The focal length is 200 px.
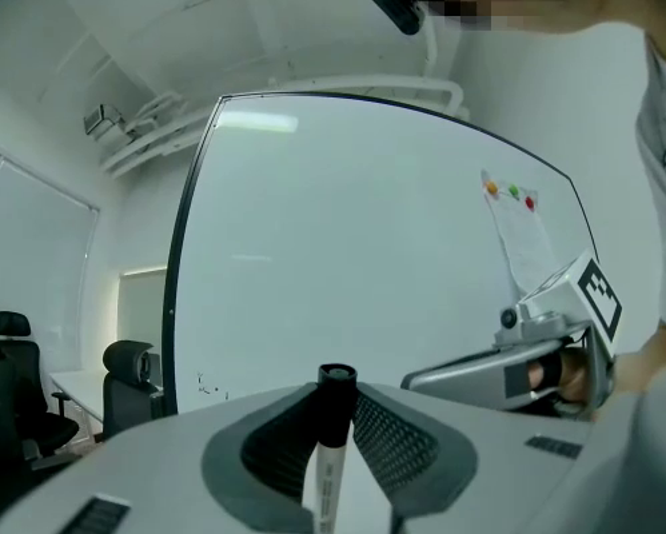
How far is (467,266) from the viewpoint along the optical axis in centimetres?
28.5

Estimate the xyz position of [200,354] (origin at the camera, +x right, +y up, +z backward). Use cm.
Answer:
(-16.8, -10.9, -21.4)

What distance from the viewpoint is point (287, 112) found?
0.337m

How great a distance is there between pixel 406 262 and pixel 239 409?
261 mm

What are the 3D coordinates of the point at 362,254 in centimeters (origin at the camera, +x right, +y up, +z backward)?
(4.0, 1.7, -27.1)

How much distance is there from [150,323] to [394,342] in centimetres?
203.8

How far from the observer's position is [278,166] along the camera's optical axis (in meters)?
0.298

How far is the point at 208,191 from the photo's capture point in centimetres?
27.5

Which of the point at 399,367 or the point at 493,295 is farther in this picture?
the point at 493,295

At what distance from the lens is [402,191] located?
0.308 metres

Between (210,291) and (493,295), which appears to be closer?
(210,291)

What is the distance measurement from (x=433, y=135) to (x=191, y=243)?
1.603 feet

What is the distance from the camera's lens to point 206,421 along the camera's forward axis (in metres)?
0.057

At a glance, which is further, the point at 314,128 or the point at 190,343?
the point at 314,128

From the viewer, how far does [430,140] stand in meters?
0.356

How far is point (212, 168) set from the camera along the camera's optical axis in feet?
0.942

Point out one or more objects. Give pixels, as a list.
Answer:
- black-capped marker (330, 455)

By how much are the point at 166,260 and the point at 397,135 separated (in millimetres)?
1948
